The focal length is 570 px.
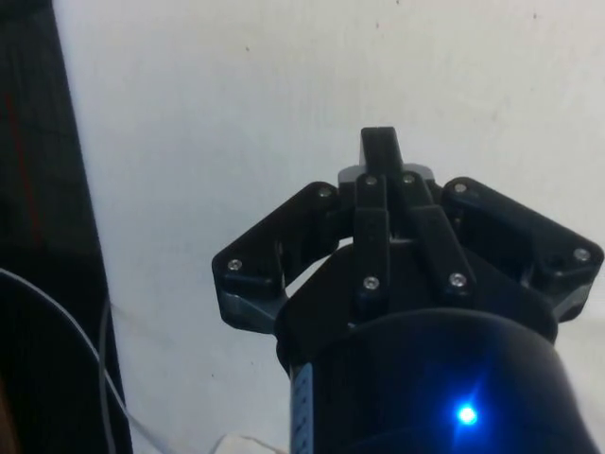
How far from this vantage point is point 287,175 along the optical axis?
0.571 meters

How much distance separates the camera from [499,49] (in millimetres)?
490

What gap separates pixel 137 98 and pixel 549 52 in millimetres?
371

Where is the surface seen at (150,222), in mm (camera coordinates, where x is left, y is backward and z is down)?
(165, -619, -15)

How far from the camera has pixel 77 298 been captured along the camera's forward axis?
143.2 cm

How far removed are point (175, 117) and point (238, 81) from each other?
74 mm

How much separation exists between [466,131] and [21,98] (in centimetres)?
102.0

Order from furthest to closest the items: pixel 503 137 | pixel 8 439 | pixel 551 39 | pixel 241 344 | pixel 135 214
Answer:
pixel 8 439
pixel 241 344
pixel 135 214
pixel 503 137
pixel 551 39

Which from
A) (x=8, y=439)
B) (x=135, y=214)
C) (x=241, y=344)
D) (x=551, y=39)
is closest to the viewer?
(x=551, y=39)

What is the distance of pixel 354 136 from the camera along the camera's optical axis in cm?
54.2

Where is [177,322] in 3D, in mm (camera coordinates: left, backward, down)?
(151, -685, 101)

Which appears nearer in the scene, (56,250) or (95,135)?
(95,135)

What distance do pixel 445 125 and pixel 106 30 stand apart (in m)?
0.318

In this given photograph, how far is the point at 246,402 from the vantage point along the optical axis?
0.740 meters

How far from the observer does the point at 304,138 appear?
55.0 cm

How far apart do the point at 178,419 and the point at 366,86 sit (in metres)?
0.506

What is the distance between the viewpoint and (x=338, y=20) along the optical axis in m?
0.492

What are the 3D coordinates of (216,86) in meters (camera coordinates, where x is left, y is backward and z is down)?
(0.082, -0.534, -0.139)

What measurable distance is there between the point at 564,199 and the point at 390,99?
19.3 centimetres

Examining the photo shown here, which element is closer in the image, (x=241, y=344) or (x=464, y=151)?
(x=464, y=151)

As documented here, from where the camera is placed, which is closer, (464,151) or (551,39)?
(551,39)

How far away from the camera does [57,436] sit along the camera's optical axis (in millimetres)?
1184

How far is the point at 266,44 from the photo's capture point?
0.510 metres
